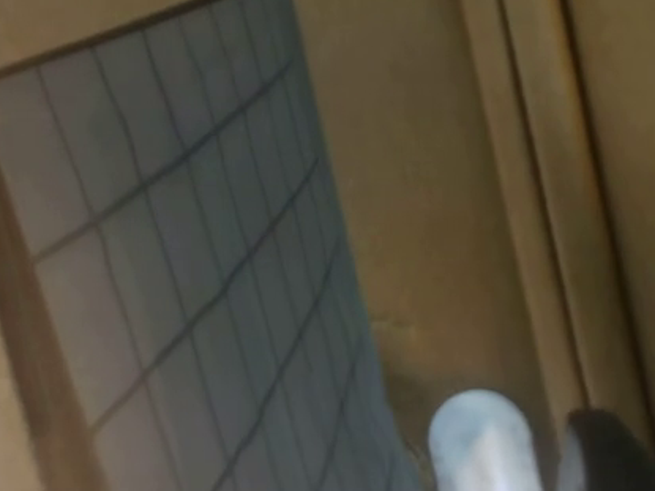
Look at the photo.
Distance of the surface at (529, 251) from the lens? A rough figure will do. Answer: 0.14 meters
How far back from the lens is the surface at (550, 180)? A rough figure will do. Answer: 0.13 meters
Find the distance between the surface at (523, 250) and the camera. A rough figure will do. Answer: 0.14 meters
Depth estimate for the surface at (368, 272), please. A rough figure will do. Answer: 0.15 meters
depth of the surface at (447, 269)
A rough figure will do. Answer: 0.14 meters
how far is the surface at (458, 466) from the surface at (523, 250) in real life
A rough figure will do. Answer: 0.03 meters
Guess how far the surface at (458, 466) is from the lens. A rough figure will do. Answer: 0.14 meters
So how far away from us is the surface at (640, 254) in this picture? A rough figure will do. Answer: 0.13 meters
